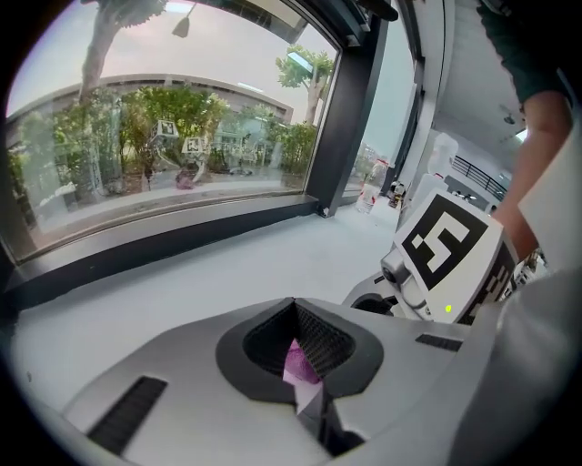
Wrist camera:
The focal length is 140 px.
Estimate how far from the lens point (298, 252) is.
About 0.300 m.

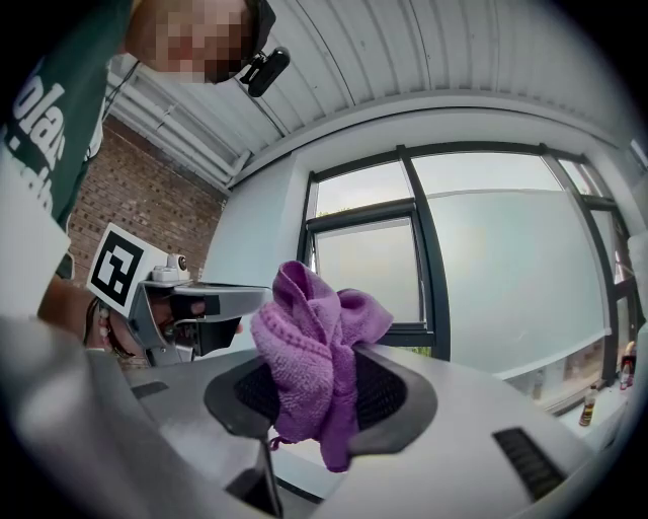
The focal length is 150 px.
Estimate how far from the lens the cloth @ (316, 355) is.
About 0.073 m.

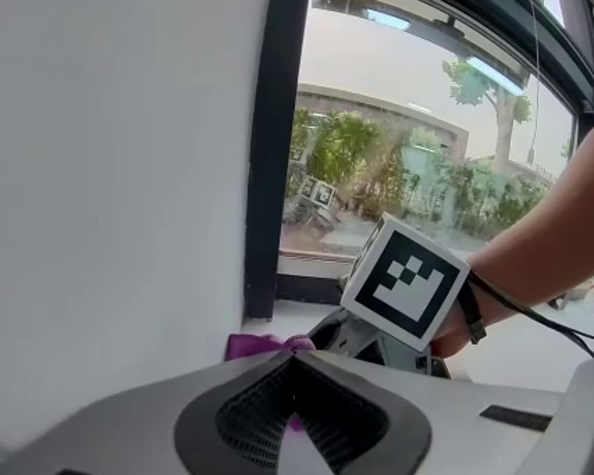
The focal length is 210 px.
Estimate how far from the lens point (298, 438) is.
About 0.144 m.

